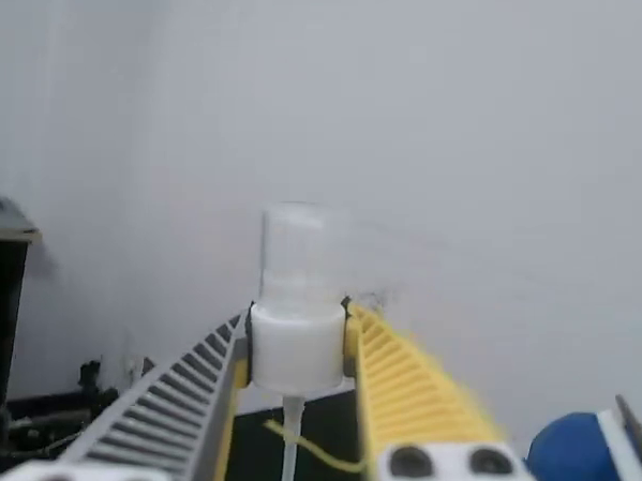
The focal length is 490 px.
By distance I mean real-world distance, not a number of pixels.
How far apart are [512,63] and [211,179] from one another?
0.539 metres

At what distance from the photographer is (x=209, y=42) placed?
2.869 feet

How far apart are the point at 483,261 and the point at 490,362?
11.2cm

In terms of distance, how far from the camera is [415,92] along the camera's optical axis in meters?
0.610

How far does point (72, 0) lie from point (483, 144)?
993mm

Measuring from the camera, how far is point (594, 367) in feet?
1.599

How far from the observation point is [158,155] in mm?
978

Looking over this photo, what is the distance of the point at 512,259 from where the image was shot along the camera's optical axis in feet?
1.749

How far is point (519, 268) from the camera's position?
0.529m

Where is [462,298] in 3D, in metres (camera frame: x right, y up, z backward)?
(0.164, -0.067, -0.571)

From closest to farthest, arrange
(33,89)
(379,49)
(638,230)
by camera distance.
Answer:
(638,230) < (379,49) < (33,89)

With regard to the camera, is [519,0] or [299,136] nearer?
[519,0]

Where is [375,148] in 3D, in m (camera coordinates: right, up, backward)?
(0.073, 0.124, -0.649)

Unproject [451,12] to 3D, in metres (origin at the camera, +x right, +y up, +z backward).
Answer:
(0.156, 0.272, -0.578)

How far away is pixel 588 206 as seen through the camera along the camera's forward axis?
487 millimetres

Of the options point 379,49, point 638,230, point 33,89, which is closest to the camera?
point 638,230

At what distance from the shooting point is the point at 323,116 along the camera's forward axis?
70.9cm

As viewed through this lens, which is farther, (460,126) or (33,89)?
(33,89)

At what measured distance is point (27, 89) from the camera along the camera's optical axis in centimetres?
109.2

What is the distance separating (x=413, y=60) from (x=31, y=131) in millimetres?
934

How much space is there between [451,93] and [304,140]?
238 mm

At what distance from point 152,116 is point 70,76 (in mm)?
277
